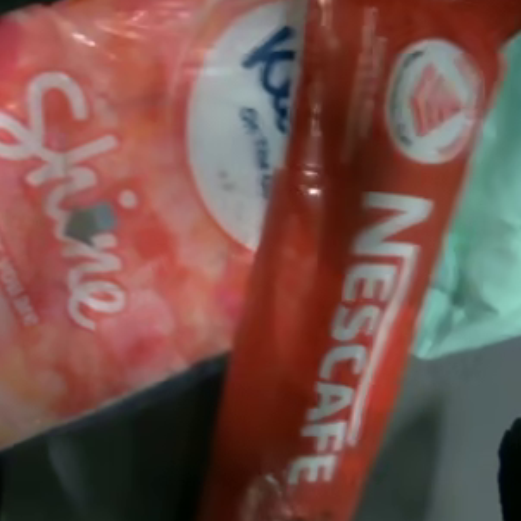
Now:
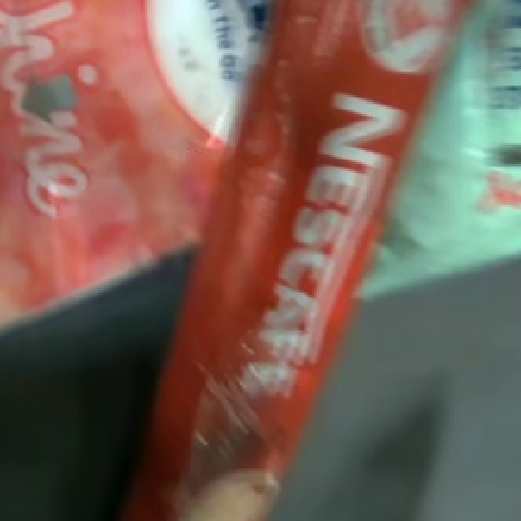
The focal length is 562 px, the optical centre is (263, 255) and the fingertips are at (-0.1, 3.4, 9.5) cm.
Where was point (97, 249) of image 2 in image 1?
[133, 360]
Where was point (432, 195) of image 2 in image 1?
[508, 261]
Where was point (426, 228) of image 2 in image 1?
[500, 293]
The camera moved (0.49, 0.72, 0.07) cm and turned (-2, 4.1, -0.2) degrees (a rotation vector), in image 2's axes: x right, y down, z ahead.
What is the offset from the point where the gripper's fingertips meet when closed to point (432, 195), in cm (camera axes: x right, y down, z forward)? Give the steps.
In image 1: (508, 261)
Lens distortion: small
Corrected for the turn = (508, 261) rotated by (2, -4.1, 0.2) degrees = (462, 242)
Disparity in y = 242 - 195 = 47 px
Pixels from centre = 242 - 255 = -13 px
Depth = (focal length * move down - pixels from centre * move ahead) / disparity = (562 * 0.72 - (-13) * 0.07) / 47 = (404.64 - (-0.91)) / 47 = 405.55 / 47 = 8.6 cm
Right of the camera = (x - centre x) * depth / focal length = (432 - 263) * 8.6 / 562 = 2.6 cm
Down from the camera = (y - centre y) * depth / focal length = (195 - 255) * 8.6 / 562 = -0.9 cm
From the fingertips = (right, down, depth) - fingertips = (2.6, -0.9, 8.6) - (-0.1, 3.4, 9.5) = (2.7, -4.3, -0.9) cm
Between the fingers? no
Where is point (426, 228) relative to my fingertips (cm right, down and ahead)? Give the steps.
In image 1: (500, 293)
Lens distortion: small
Corrected for the turn = (500, 293) rotated by (2, -4.1, 0.2) degrees = (453, 273)
Disparity in y = 273 - 228 = 45 px
Pixels from centre = 273 - 255 = 18 px
Depth = (focal length * move down - pixels from centre * move ahead) / disparity = (562 * 0.72 - 18 * 0.07) / 45 = (404.64 - 1.26) / 45 = 403.38 / 45 = 9.0 cm
Right of the camera = (x - centre x) * depth / focal length = (426 - 263) * 9.0 / 562 = 2.6 cm
Down from the camera = (y - centre y) * depth / focal length = (228 - 255) * 9.0 / 562 = -0.4 cm
From the fingertips = (right, down, depth) - fingertips = (2.6, -0.4, 9.0) - (-0.1, 3.4, 9.5) = (2.7, -3.8, -0.5) cm
Between the fingers? no
